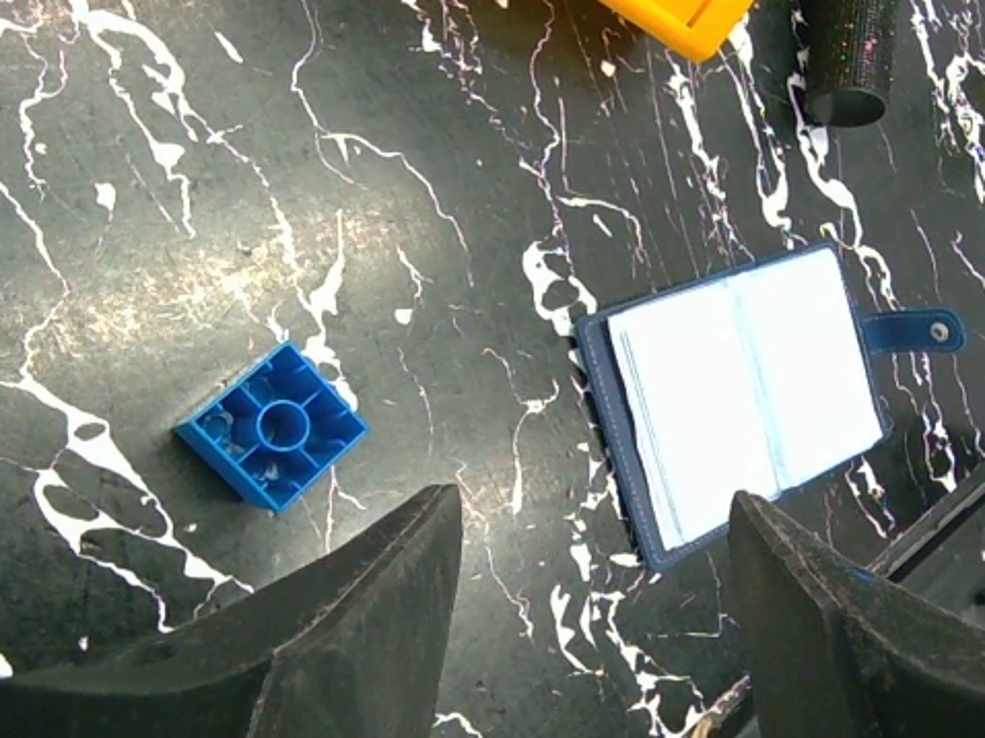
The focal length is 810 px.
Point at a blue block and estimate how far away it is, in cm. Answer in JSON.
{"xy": [277, 429], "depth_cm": 21.3}
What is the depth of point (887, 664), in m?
0.070
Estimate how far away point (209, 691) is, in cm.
5.4
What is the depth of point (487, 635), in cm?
28.2
